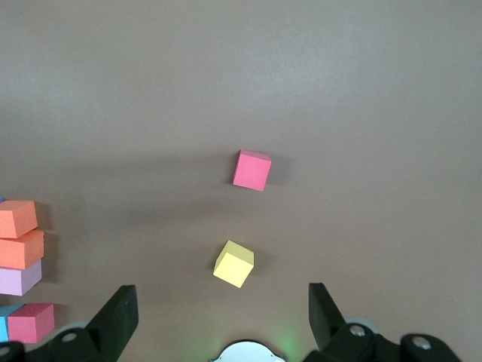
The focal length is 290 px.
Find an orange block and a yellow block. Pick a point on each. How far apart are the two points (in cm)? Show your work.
Orange block: at (17, 214), depth ≈ 58.4 cm
Yellow block: at (235, 263), depth ≈ 58.8 cm
Offset across the image ≈ 45.2 cm
Depth offset = 58.8 - 58.4 = 0.4 cm
Straight-line distance = √(offset across the image² + depth offset²) = √(45.2² + 0.4²) = 45.2 cm
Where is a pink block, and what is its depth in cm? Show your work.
Position in the image: (253, 166)
Edges: (248, 187), (256, 153)
Size in pixels = √((256 - 248)² + (187 - 153)²) = 35 px
True size ≈ 6.5 cm
Distance from the camera = focal length × true size / size in pixels = 290 × 6.5 / 35 = 53.9 cm
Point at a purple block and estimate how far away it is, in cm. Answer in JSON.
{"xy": [17, 282], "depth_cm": 61.0}
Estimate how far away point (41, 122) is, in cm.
58.5
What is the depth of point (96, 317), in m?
0.117
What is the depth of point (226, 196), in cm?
61.5
